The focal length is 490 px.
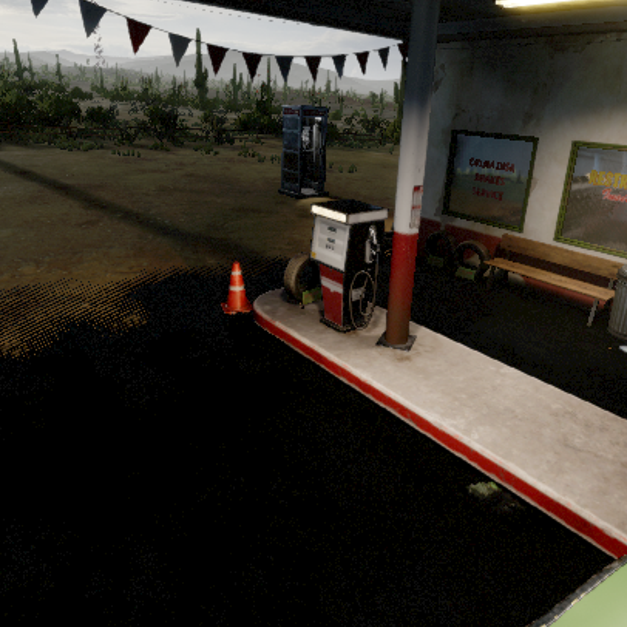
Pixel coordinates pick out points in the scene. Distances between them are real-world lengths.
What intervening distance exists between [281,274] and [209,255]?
68.1 inches

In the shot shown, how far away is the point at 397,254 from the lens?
17.7 feet

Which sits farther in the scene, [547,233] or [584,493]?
[547,233]

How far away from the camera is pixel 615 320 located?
259 inches

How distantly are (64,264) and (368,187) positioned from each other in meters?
11.5

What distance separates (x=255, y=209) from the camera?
536 inches

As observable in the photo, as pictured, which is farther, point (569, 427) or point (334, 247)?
point (334, 247)

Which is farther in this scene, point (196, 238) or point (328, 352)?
point (196, 238)

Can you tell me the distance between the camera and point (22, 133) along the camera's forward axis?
2425 cm

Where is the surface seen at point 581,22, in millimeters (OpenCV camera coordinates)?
(3764, -4090, 6368)

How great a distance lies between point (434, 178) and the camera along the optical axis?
366 inches

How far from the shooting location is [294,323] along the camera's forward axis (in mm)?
6395

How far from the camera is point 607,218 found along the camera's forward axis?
697 centimetres

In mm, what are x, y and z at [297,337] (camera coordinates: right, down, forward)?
(-175, 276, 6083)

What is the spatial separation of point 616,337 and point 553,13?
4.77m

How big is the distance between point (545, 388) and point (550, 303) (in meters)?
3.21

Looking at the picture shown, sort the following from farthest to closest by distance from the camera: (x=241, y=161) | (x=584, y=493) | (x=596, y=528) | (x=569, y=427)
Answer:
(x=241, y=161), (x=569, y=427), (x=584, y=493), (x=596, y=528)

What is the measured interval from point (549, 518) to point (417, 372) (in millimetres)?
1935

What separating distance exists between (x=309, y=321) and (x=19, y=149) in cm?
2090

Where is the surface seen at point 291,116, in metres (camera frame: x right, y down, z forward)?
(-0.64, -5.94, 14.60)

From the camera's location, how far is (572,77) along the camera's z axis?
22.4 feet

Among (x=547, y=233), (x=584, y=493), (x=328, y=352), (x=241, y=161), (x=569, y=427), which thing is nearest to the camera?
(x=584, y=493)

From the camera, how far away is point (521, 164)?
785 cm
